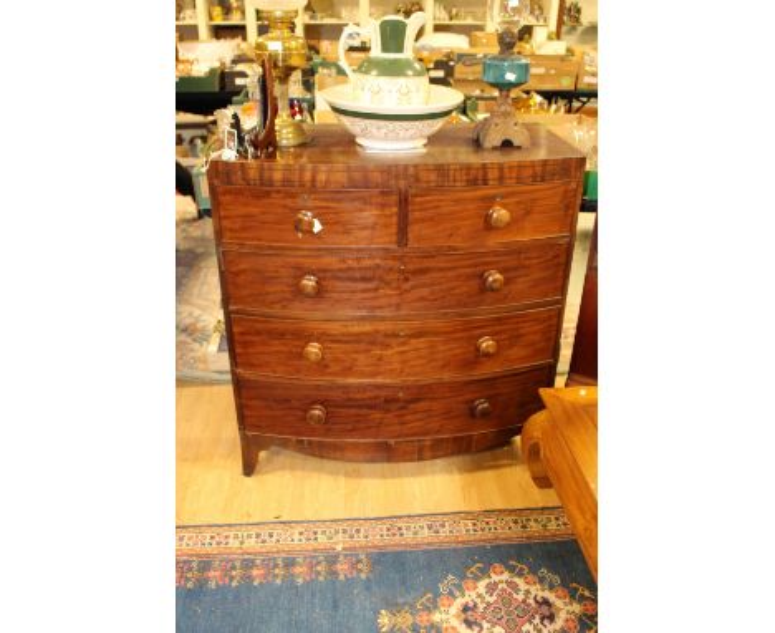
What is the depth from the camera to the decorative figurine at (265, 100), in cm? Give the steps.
Edges: (265, 55), (263, 157)
Actual size parallel to the image plane ≈ 24.1 cm
Size in pixels = sqrt((265 - 263)^2 + (157 - 55)^2) = 102 px
Focal length ≈ 640 px
Distance = focal length * actual size / size in pixels = 640 * 24.1 / 102 = 151.2 cm
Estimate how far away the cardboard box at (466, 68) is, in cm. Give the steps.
Edges: (452, 67), (482, 66)
Actual size parallel to the image plane ≈ 17.2 cm
Size in pixels = sqrt((482 - 452)^2 + (67 - 66)^2) = 30 px
Distance = focal length * actual size / size in pixels = 640 * 17.2 / 30 = 366.9 cm
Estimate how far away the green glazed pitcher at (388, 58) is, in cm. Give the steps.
Edges: (388, 15), (388, 105)
Actual size parallel to the image plane ≈ 20.4 cm
Size in pixels = 105 - 15 = 90 px
Distance = focal length * actual size / size in pixels = 640 * 20.4 / 90 = 145.1 cm
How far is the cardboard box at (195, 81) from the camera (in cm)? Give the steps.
Edges: (175, 83), (220, 79)
Actual size parallel to the image plane ≈ 26.7 cm
Size in pixels = sqrt((220 - 175)^2 + (83 - 79)^2) = 45 px
Distance = focal length * actual size / size in pixels = 640 * 26.7 / 45 = 379.7 cm
